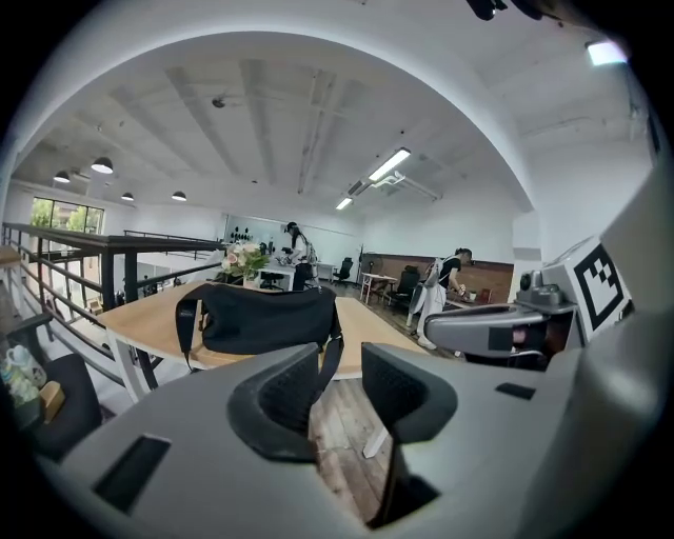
**Question:** Let me know the depth of the bag at (264, 319). Use m. Just the number.
**Answer:** 0.42

**Question:** Let me know the depth of the point at (376, 145). Use m. Just the number.
**Answer:** 2.72

**Question:** Let me know the depth of the person at (442, 290). Use m. Just the number.
**Answer:** 1.87

**Question:** Let me know the depth of the point at (348, 365). Use m. Just the number.
**Answer:** 0.41

**Question:** Let me know the depth of the point at (282, 241). Use m. Just the number.
**Answer:** 5.74

**Question:** Let me know the depth of the point at (248, 327). Use m. Just the number.
**Answer:** 0.40

